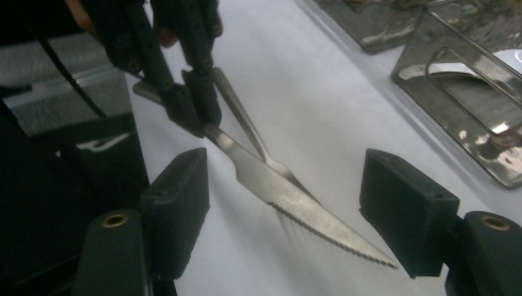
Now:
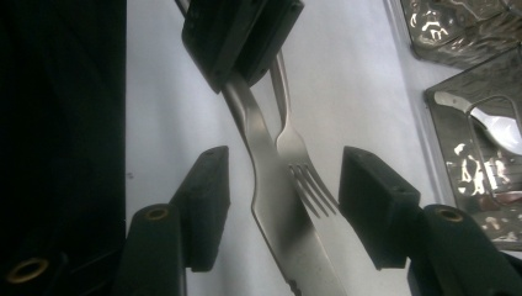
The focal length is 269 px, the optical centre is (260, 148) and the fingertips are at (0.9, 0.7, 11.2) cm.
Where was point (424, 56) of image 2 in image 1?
[377, 49]
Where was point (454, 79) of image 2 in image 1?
[406, 53]
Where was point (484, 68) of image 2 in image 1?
[418, 34]
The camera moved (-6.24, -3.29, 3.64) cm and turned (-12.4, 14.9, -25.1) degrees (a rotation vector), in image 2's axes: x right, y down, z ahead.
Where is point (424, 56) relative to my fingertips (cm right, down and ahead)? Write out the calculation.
In image 1: (377, 49)
Lens distortion: small
With the camera's turn undone = (377, 49) rotated by (12.4, -14.9, 25.1) degrees = (351, 38)
Disparity in x = 351 - 424 = -73 px
Pixels from centre = 351 - 260 = 91 px
Depth = (focal length × move right - pixels from centre × move ahead) / disparity = (269 × (-6.24) - 91 × 3.64) / (-73) = (-1678.56 - 331.24) / (-73) = -2009.8 / (-73) = 27.5 cm
Right of the camera ≈ 16.9 cm
Down from the camera ≈ -9.5 cm
Offset = (right, down, depth) - fingertips = (16.9, -9.5, 27.5) - (0.9, 0.7, 11.2) = (16.0, -10.2, 16.3) cm
Between the fingers? no
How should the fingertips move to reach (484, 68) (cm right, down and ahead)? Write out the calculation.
In image 1: (418, 34)
Lens distortion: small
With the camera's turn undone = (418, 34) rotated by (12.4, -14.9, 25.1) degrees = (388, 44)
Disparity in x = 388 - 484 = -96 px
Pixels from centre = 388 - 260 = 128 px
Depth = (focal length × move right - pixels from centre × move ahead) / disparity = (269 × (-6.24) - 128 × 3.64) / (-96) = (-1678.56 - 465.92) / (-96) = -2144.48 / (-96) = 22.3 cm
Right of the camera ≈ 18.8 cm
Down from the camera ≈ -6.7 cm
Offset = (right, down, depth) - fingertips = (18.8, -6.7, 22.3) - (0.9, 0.7, 11.2) = (17.9, -7.4, 11.1) cm
Between the fingers? no
